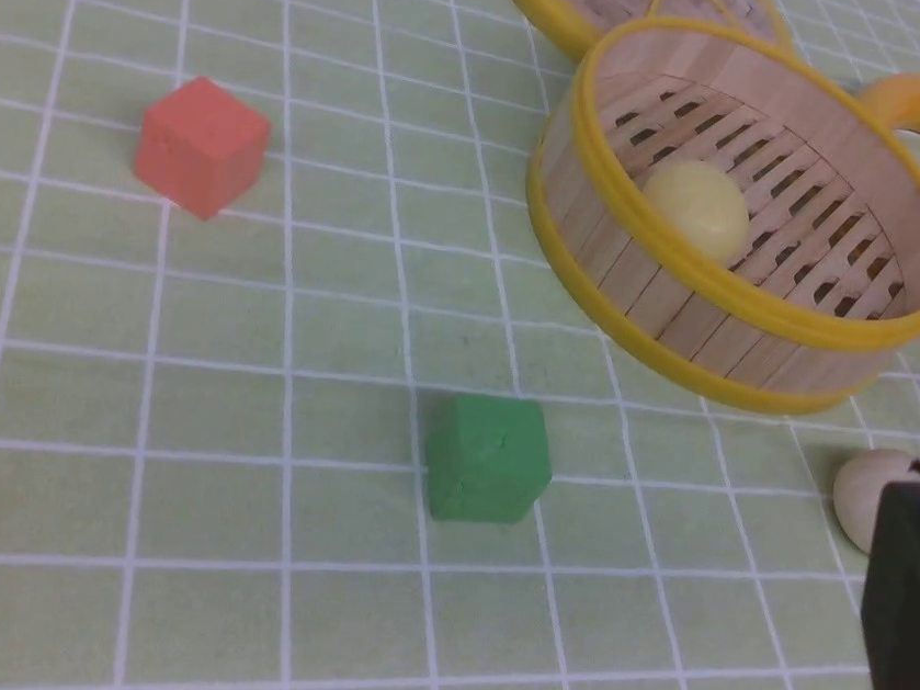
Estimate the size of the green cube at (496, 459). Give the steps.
True size: about 4.9 cm
Opposite edges: (425, 455), (550, 462)
Apparent size = sqrt((550 - 425)^2 + (462 - 455)^2) = 125 px
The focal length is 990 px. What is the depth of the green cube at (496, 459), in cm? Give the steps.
Distance = focal length * true size / apparent size = 990 * 4.9 / 125 = 38.8 cm
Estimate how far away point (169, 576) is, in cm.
31.3
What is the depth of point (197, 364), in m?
0.364
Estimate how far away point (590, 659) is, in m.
0.358
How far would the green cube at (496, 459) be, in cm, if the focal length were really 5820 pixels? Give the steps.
Distance = focal length * true size / apparent size = 5820 * 4.9 / 125 = 228.1 cm
